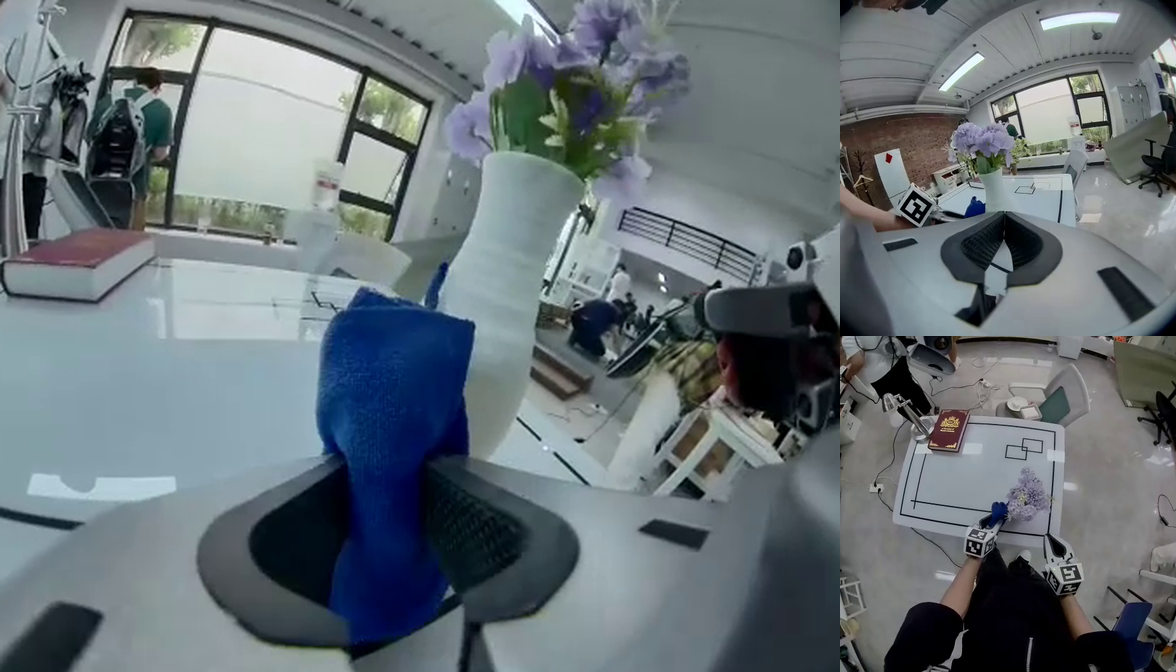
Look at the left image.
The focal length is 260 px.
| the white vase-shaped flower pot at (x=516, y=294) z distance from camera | 5.3 in. |
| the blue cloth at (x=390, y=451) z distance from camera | 3.6 in. |
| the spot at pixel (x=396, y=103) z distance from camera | 98.7 in. |
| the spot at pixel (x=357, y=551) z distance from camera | 3.4 in. |
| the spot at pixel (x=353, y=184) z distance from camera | 109.3 in. |
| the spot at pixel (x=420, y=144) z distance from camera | 113.0 in. |
